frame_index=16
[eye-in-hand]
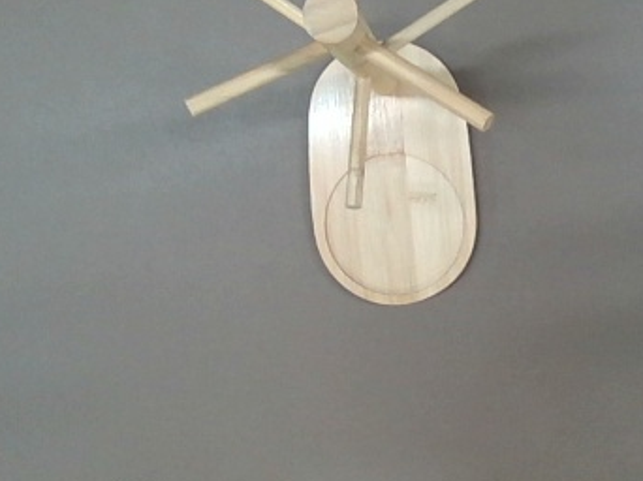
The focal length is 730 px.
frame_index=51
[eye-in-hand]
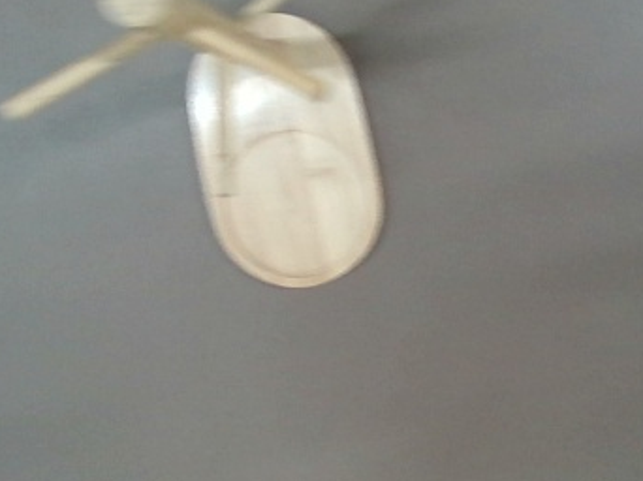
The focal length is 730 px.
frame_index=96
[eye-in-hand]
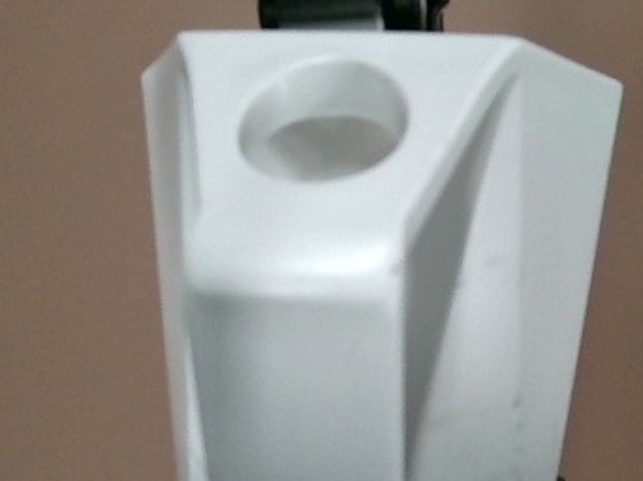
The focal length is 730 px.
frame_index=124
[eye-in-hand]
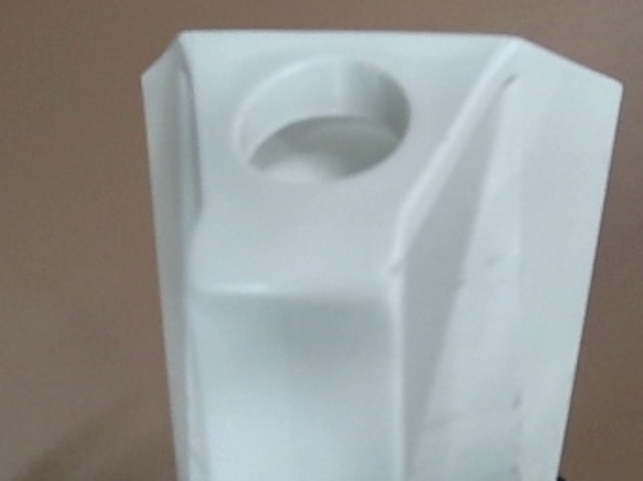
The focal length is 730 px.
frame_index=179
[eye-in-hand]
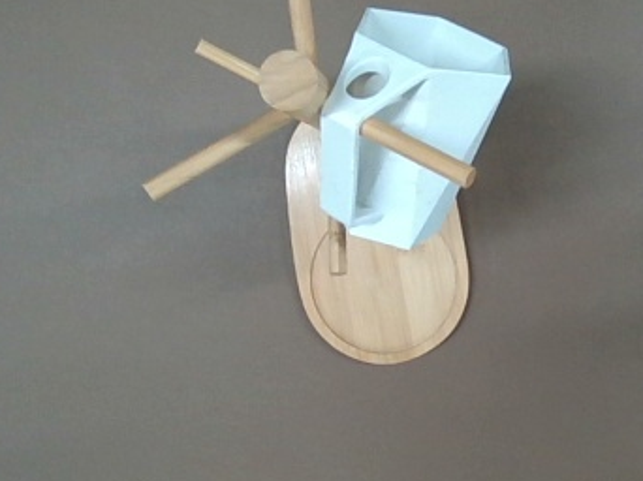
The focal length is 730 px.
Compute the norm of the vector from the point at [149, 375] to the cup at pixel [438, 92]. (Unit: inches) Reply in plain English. The distance is about 16in.
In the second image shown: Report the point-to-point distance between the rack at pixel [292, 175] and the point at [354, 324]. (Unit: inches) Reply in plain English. My estimate is 5in.
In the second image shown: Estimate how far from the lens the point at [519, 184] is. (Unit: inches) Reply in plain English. The depth is 23in.
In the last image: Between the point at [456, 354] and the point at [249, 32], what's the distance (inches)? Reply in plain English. About 12in apart.
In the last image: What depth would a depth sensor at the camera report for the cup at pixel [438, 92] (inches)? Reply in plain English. Estimated at 12in.
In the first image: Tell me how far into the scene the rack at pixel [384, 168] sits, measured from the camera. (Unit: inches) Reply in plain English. Its depth is about 24in.
